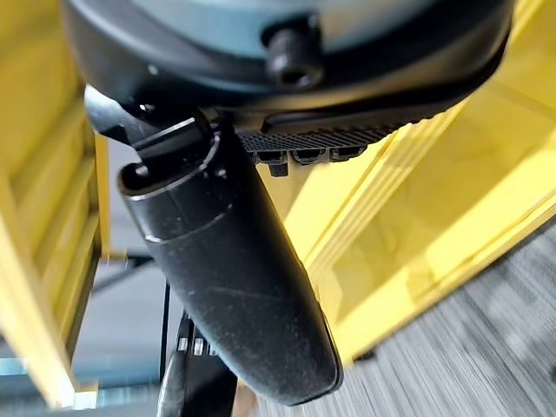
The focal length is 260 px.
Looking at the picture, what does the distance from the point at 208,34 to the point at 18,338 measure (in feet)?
1.804

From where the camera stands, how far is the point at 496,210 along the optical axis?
48.7 cm

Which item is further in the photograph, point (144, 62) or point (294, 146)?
point (294, 146)

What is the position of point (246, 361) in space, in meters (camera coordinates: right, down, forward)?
(-0.009, 0.041, 0.075)

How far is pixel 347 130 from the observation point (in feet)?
0.228

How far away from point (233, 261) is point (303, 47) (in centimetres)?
4.6

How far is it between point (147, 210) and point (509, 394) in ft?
2.835

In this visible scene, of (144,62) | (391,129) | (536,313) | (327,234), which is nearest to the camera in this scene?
(144,62)

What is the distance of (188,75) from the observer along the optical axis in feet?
0.160

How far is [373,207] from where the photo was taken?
0.327 m

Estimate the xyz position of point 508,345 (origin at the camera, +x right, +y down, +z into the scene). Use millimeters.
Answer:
(528, 294, 595)

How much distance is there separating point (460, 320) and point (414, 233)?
293 millimetres

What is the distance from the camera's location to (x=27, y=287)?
0.309 m

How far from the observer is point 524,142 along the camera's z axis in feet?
1.503

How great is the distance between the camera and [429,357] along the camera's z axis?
2.496 feet

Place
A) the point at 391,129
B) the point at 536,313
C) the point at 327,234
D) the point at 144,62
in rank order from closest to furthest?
the point at 144,62 < the point at 391,129 < the point at 327,234 < the point at 536,313

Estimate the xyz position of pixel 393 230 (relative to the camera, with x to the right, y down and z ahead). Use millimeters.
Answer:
(294, 34, 666)

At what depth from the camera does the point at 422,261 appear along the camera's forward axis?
23.66 inches

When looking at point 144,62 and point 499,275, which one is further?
point 499,275

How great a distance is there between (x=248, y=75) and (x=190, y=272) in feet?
0.146

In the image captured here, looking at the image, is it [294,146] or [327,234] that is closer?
[294,146]

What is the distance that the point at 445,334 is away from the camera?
2.384ft

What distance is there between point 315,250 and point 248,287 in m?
0.326
